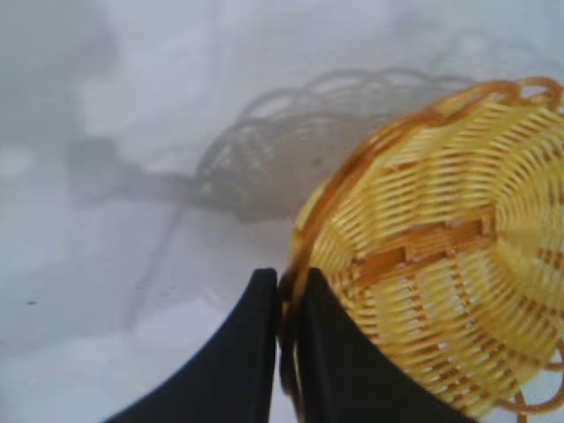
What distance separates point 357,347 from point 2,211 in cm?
15.0

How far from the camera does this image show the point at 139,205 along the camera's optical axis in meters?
0.190

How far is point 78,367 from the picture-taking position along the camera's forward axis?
19.8 centimetres

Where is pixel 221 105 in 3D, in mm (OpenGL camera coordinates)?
(-28, 40, -193)

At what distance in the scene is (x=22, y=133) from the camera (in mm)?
167

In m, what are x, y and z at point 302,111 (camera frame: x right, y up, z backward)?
(0.007, 0.040, -0.208)

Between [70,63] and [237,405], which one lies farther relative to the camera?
[70,63]

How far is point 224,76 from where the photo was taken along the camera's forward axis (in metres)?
0.190

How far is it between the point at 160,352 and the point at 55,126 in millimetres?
109

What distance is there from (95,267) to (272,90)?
0.106m

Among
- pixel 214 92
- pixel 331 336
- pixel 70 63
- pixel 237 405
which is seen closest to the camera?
pixel 237 405

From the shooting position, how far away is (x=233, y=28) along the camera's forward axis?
18.7cm

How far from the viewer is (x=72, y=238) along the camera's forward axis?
0.601 ft

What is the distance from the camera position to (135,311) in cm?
20.1

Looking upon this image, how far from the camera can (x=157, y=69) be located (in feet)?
0.588

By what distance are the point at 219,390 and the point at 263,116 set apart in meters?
0.148

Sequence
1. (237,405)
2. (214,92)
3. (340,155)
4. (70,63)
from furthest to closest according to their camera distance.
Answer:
(340,155)
(214,92)
(70,63)
(237,405)

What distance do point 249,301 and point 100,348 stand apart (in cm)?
13.0

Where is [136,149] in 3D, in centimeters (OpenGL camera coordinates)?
(-6.1, 2.0, -18.4)

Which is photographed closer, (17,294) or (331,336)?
(331,336)

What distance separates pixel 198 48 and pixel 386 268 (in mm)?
114

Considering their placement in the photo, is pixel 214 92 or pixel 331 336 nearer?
pixel 331 336

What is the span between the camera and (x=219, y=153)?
19.8 centimetres
